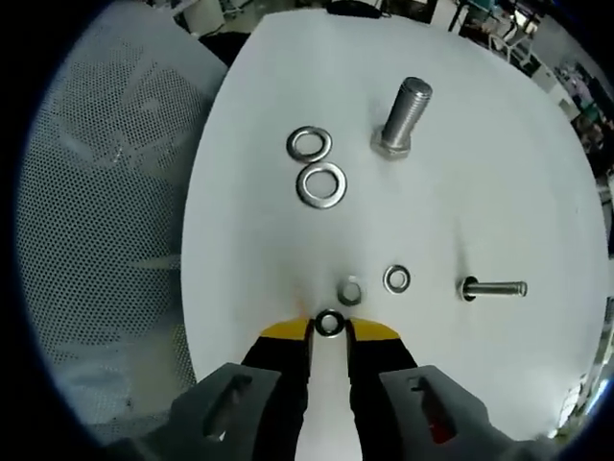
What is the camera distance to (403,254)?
13.0cm

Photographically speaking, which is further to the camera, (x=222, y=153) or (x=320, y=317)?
(x=222, y=153)

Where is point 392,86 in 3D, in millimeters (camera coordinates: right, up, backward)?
(76, 153, -167)

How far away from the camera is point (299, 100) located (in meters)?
0.16

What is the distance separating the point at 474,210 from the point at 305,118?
6.48 inches

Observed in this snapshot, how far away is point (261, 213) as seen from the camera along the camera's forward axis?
0.454 feet

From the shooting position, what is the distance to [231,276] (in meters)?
0.13

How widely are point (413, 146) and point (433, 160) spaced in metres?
0.02

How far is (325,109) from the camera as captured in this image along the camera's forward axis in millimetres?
158

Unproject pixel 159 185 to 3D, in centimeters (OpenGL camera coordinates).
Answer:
(-16.4, 4.6, -15.5)

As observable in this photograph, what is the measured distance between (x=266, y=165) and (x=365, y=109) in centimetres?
10.1

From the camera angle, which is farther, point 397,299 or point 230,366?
point 397,299

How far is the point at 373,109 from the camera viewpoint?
0.16 meters

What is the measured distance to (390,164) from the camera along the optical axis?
0.476 ft

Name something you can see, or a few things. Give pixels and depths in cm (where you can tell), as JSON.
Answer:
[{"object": "small washer", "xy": [329, 323], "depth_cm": 12.2}, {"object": "upright stud", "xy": [405, 117], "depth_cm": 10.4}, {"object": "worktop", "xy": [499, 192]}]

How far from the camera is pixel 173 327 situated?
140mm

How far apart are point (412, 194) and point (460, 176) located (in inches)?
2.30

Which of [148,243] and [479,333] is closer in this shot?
[479,333]
